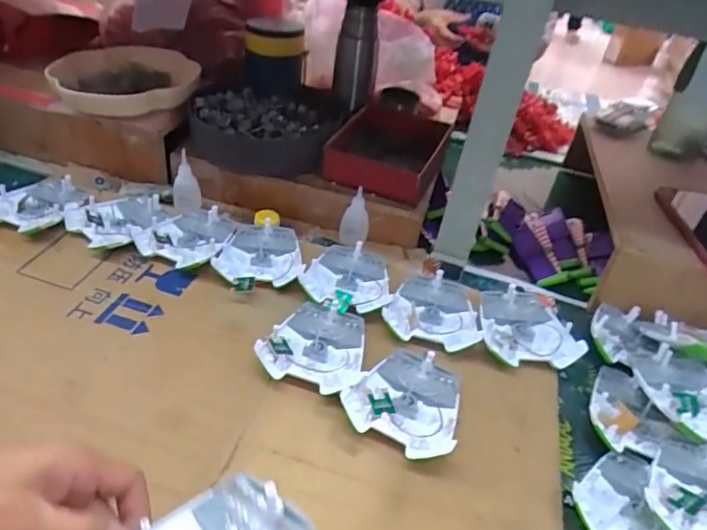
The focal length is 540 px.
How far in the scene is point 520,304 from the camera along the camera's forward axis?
0.613m

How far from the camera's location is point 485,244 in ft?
2.415

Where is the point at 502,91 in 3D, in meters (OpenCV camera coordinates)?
(0.140, -0.163, 0.511)

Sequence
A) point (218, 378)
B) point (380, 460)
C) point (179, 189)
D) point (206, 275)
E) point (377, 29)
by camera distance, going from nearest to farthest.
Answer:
point (380, 460)
point (218, 378)
point (206, 275)
point (179, 189)
point (377, 29)

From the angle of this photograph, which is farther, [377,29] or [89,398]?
[377,29]

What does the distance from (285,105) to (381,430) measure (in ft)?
1.751

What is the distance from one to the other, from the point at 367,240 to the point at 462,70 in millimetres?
527

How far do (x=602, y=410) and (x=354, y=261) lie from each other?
11.65 inches

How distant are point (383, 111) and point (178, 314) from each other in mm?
444

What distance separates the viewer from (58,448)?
1.009 ft

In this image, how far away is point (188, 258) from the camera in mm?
594

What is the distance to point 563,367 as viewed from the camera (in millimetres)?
553

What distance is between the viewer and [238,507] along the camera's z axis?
33.8 cm

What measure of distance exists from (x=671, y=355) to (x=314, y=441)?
36.5 cm

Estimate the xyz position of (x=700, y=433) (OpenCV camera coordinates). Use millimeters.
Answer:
(295, 144, 470)

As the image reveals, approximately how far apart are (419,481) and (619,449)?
0.616 feet

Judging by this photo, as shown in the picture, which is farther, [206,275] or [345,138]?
[345,138]

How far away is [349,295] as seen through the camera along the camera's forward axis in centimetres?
57.2

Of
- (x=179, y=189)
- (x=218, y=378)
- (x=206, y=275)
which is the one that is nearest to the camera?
(x=218, y=378)

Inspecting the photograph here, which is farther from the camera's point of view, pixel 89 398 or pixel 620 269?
pixel 620 269

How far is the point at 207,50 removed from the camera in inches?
29.38

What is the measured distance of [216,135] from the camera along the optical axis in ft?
2.173

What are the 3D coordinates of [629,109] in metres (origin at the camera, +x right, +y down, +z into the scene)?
(0.449, -0.254, 0.897)
